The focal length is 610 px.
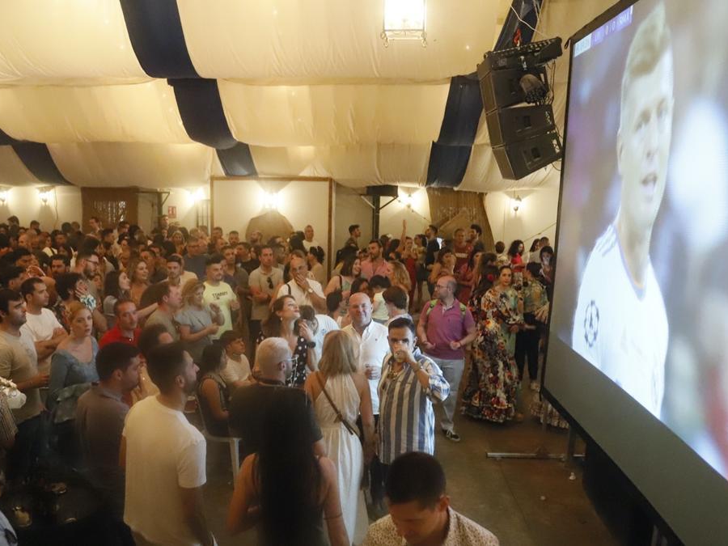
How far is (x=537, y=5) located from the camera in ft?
12.8

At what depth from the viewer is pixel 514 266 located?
6.47 metres

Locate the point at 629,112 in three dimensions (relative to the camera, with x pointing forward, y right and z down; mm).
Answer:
(2305, 977, -591)

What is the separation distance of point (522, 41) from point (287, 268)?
3.57 meters

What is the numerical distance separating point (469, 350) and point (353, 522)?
2.90 metres

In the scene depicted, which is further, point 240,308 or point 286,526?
point 240,308

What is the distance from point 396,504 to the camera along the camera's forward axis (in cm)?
166

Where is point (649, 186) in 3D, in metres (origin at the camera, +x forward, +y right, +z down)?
(2.08, 0.95, -0.29)

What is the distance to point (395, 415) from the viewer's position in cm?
329

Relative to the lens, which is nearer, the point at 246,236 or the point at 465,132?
the point at 465,132

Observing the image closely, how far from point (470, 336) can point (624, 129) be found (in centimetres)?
279

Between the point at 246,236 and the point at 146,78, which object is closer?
the point at 146,78

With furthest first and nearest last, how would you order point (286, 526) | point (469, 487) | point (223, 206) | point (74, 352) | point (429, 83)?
1. point (223, 206)
2. point (429, 83)
3. point (469, 487)
4. point (74, 352)
5. point (286, 526)

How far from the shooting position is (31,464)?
9.91 feet

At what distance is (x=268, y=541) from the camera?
2.01 m

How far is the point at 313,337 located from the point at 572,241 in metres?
1.77

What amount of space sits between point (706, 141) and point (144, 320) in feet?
12.5

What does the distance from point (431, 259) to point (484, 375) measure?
4984mm

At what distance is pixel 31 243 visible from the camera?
7.97 metres

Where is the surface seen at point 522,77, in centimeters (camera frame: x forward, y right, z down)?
(372, 95, -118)

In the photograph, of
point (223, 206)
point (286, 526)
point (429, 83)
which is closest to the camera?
point (286, 526)

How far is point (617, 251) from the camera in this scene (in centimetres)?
238

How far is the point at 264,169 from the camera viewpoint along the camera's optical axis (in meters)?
10.1
